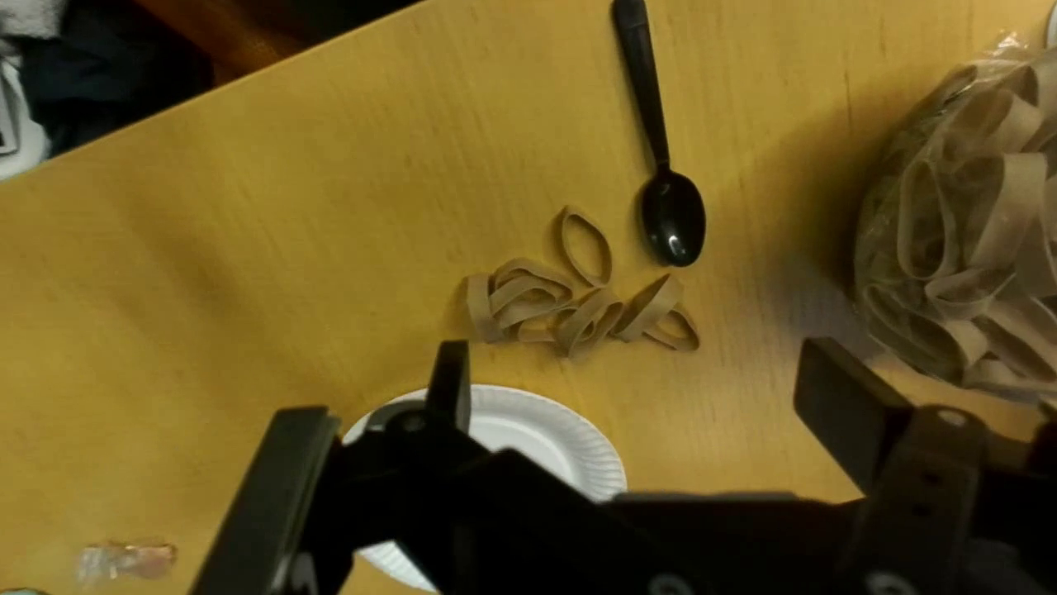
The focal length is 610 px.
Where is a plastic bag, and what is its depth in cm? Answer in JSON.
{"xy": [955, 238], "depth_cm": 26.1}
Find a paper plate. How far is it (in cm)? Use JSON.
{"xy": [519, 420], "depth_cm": 43.0}
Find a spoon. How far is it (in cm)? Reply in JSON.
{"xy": [670, 207], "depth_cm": 34.8}
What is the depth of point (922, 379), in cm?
43.3
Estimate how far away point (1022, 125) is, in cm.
24.0
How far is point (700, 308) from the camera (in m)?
0.395
